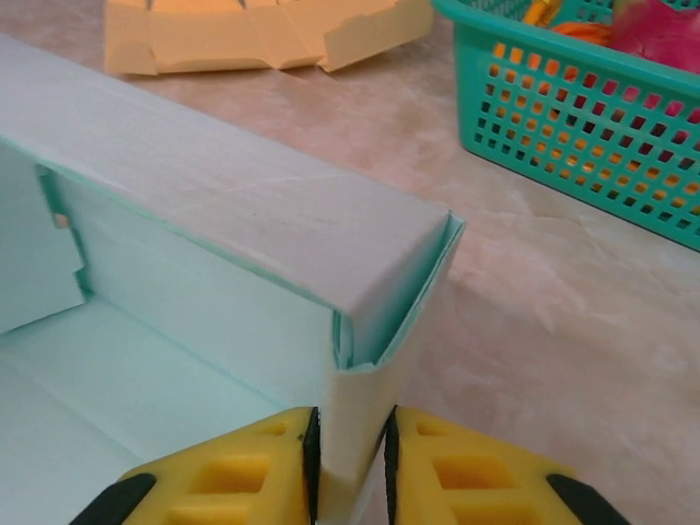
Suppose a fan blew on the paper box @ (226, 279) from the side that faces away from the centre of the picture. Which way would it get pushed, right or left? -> Right
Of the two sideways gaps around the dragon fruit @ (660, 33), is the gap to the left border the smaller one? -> No
